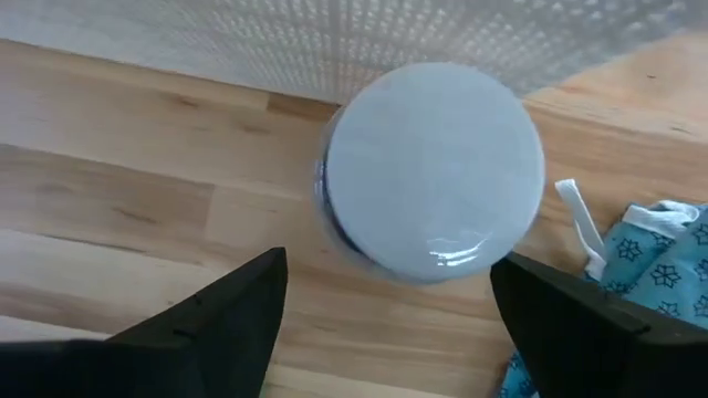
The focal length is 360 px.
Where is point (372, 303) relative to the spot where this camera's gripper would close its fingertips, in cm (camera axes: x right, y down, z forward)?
(-0.5, 3.8, 8.8)

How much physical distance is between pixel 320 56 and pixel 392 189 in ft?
0.221

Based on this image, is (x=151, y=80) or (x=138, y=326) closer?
(x=138, y=326)

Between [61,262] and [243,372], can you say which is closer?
[243,372]

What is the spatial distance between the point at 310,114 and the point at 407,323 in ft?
0.418

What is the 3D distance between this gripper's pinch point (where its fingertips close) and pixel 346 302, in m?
0.097

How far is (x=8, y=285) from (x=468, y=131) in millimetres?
246

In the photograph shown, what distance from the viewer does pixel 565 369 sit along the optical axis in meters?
0.075

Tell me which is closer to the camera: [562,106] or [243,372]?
[243,372]

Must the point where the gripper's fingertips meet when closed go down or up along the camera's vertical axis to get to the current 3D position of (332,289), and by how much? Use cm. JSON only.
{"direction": "down", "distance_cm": 3.0}

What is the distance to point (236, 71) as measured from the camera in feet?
0.543

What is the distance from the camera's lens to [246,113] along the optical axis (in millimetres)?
198

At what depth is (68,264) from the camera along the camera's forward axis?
0.191m

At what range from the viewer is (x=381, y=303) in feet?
0.649

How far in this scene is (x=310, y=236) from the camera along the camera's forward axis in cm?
19.7

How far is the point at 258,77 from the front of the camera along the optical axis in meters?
0.171

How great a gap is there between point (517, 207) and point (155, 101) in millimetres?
195

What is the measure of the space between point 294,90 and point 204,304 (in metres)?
0.135

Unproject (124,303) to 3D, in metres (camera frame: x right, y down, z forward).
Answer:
(-0.128, 0.055, 0.192)

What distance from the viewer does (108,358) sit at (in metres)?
0.041

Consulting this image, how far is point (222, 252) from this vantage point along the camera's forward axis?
0.195m

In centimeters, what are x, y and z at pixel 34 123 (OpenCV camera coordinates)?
(-17.7, -4.2, 19.3)

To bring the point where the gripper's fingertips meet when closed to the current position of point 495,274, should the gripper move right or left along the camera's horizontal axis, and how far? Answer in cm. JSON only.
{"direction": "right", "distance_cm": 2.8}

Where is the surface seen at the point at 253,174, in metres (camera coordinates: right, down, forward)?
(-0.059, -0.015, 0.197)

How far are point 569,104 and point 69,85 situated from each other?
0.915 ft
